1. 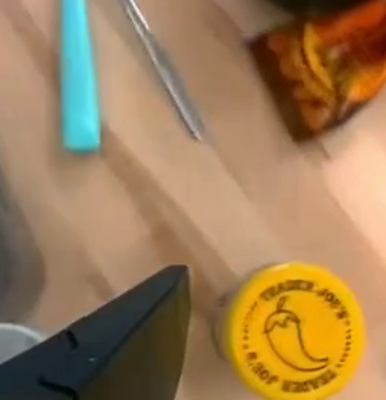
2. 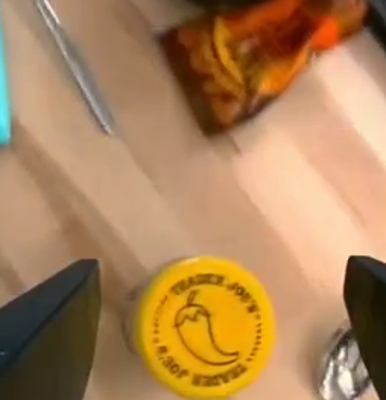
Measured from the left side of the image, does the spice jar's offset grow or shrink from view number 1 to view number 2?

shrink

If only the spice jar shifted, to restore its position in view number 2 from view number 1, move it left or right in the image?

left

